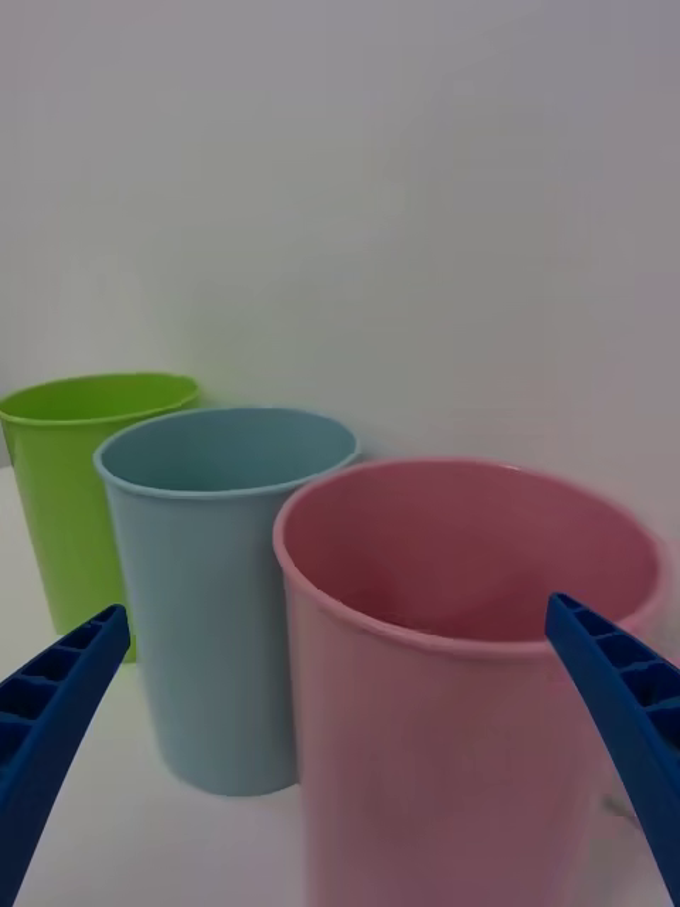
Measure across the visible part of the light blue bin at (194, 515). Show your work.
Physical size ≈ 25.7 cm
Opposite edges: (168, 765), (235, 408)
Size in pixels = √((235 - 168)² + (765 - 408)²) = 363 px
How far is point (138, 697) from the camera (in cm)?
44.3
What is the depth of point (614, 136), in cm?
26.1
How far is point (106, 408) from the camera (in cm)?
55.2
